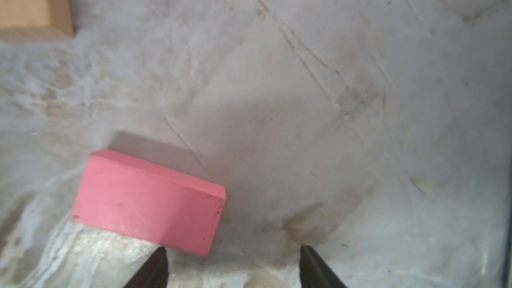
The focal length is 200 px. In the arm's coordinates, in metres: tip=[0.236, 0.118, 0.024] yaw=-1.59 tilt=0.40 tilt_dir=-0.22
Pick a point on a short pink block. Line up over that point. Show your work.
Short pink block: pixel (150, 204)
Where the gripper would land: (233, 240)
Error right in the image ~ -0.037 m
Error up in the image ~ 0.025 m
Image right, in the arm's axes = (cos(yaw), sin(yaw)) = (cos(-1.59), sin(-1.59)) = (-0.019, -1.000)
Image up, in the arm's axes = (-sin(yaw), cos(yaw)) = (1.000, -0.019)
Move = error right * image right + error up * image up = -0.037 * (-0.019, -1.000) + 0.025 * (1.000, -0.019) = (0.026, 0.037) m
Goal = tip + move = (0.236, 0.118) + (0.026, 0.037) = (0.262, 0.155) m
Length of the move = sqrt(0.026**2 + 0.037**2) = 0.045 m
Lined up to begin with (within 0.02 m)? 0.045 >= 0.02, so no
